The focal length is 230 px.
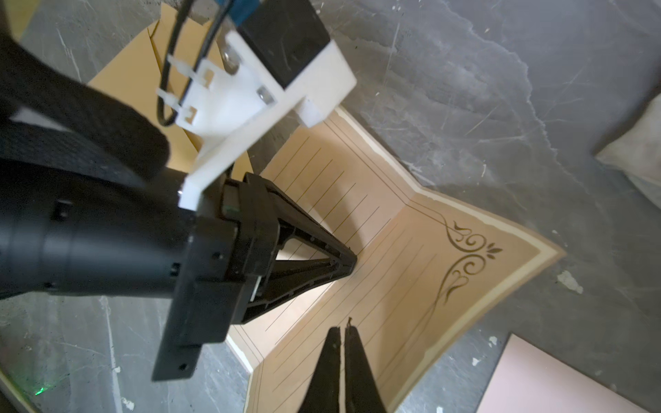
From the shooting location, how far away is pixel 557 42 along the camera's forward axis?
0.167 m

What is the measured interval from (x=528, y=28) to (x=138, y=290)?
0.910ft

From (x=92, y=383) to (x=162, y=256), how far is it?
0.765 ft

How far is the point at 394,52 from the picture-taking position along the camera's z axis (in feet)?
0.625

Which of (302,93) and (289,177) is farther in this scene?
(289,177)

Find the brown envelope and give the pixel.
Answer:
[142,72]

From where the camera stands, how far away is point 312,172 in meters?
0.189

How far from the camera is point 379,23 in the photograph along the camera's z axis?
0.196 metres

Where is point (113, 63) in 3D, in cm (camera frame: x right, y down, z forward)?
(-24.0, -14.4, 24.7)

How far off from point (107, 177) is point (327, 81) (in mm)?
83

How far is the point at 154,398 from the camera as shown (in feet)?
0.623

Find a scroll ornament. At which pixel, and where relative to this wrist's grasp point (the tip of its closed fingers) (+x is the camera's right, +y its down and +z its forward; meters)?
(465,256), offset (0.056, -0.030, 0.008)

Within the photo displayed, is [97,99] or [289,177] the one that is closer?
[97,99]

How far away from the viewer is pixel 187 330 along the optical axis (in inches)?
3.19

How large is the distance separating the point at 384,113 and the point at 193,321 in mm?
173

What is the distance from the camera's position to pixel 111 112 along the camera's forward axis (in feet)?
0.208

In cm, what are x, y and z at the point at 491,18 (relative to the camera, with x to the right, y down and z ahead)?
(11.8, -13.7, 17.9)

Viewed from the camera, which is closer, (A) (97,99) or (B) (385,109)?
(A) (97,99)

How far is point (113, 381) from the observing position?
199 mm
